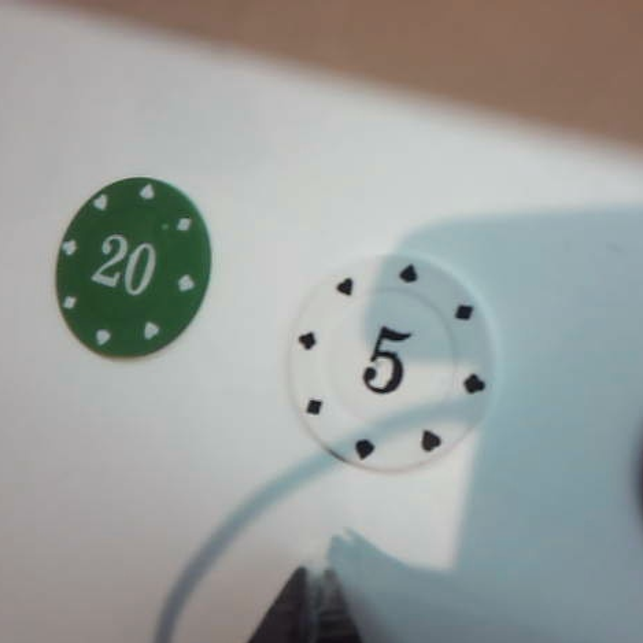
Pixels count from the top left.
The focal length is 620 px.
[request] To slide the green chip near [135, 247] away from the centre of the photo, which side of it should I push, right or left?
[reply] right
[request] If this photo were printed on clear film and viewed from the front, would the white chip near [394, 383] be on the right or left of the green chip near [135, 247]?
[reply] right
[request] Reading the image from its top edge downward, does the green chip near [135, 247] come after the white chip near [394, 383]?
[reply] no
